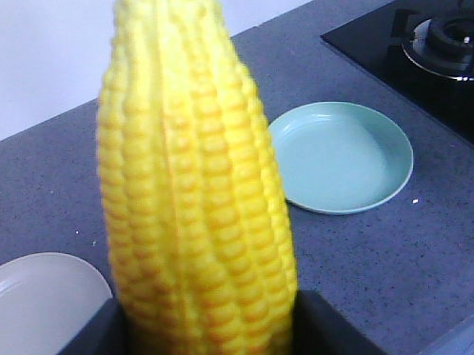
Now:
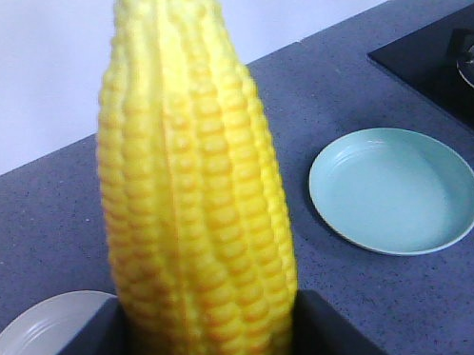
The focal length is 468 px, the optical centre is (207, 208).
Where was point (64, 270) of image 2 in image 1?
[28, 237]
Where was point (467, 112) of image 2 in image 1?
[409, 87]
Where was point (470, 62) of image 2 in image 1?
[414, 41]
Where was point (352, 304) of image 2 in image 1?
hidden
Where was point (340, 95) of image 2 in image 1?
[293, 74]
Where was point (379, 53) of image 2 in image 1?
[331, 35]
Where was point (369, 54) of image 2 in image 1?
[322, 36]
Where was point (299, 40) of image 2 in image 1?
[258, 24]
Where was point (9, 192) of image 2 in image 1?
out of view
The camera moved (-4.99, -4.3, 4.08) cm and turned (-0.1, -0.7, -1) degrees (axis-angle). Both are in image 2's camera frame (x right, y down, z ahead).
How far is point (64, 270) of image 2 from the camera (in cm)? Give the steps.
Match in image 1: (28, 237)
Lens distortion: small
Corrected for the turn = (28, 237) rotated by (0.1, 0.7, 1) degrees = (34, 233)
Parallax in y = 233 - 270 = -37 px
Pixels from centre = 233 - 208 = 25 px
Depth = (focal length · move down - pixels from centre · move ahead) / parallax = (468 · (-4.3) - 25 · 4.08) / (-37) = (-2012.4 - 102) / (-37) = -2114.4 / (-37) = 57.1 cm
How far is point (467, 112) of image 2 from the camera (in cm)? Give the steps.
Match in image 1: (409, 87)
Lens distortion: small
Corrected for the turn = (409, 87) rotated by (0.1, 0.7, 1) degrees = (418, 89)
Parallax in x = 418 - 467 = -49 px
Pixels from centre = 418 - 207 = 211 px
Depth = (focal length · move right - pixels from centre · move ahead) / parallax = (468 · (-4.99) - 211 · 4.08) / (-49) = (-2335.32 - 860.88) / (-49) = -3196.2 / (-49) = 65.2 cm
